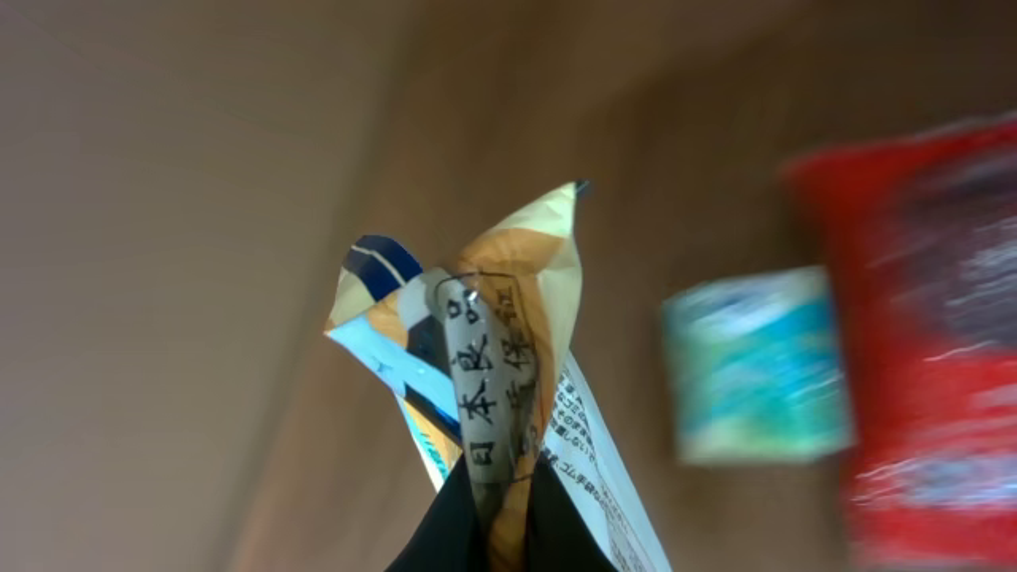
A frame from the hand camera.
<question>Tell me the x, y and z of the red packet as seen from the camera, in m, with x forward, y left, z up.</question>
<answer>0.188, -0.160, -0.019</answer>
